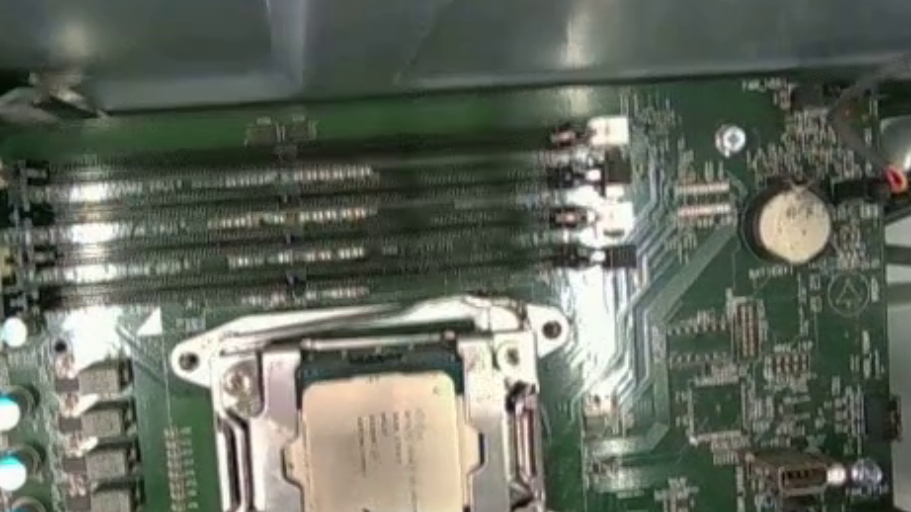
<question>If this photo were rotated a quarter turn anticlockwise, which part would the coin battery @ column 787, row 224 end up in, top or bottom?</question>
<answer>Top.</answer>
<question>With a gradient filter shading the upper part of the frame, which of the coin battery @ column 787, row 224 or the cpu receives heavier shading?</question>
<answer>The coin battery.</answer>
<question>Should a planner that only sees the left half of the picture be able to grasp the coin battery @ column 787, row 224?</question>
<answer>No.</answer>
